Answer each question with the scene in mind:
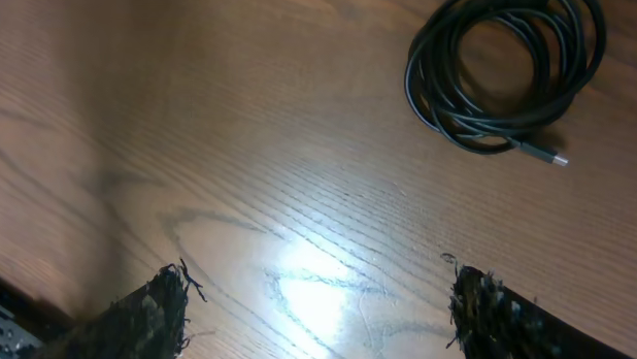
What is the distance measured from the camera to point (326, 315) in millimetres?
277

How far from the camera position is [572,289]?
228mm

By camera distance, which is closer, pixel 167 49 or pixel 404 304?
pixel 404 304

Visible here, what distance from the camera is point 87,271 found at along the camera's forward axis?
13.47 inches

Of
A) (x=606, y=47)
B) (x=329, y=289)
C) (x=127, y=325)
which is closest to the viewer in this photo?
(x=127, y=325)

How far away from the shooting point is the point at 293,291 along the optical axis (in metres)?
0.282

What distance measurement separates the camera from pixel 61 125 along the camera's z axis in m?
0.329

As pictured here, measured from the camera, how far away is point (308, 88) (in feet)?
0.849

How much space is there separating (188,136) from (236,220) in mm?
85

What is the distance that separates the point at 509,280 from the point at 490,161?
85mm

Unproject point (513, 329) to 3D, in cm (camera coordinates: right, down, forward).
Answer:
(3.9, 3.0, 6.7)

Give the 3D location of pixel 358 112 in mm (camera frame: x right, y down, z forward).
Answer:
(30, -50, 251)

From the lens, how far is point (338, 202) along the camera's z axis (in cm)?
26.3

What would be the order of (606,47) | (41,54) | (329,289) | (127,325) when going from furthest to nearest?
(41,54) → (329,289) → (606,47) → (127,325)

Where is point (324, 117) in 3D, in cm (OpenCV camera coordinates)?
(0.4, -4.8, 25.9)

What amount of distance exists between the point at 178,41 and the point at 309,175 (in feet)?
0.534

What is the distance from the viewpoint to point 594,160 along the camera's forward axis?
21.6 centimetres

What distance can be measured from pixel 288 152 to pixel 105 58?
20.1cm

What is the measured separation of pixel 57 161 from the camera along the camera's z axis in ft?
1.103

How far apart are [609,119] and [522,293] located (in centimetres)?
12.6

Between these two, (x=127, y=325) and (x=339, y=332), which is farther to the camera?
(x=339, y=332)

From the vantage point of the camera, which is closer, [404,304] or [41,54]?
[404,304]

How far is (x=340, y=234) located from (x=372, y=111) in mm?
98
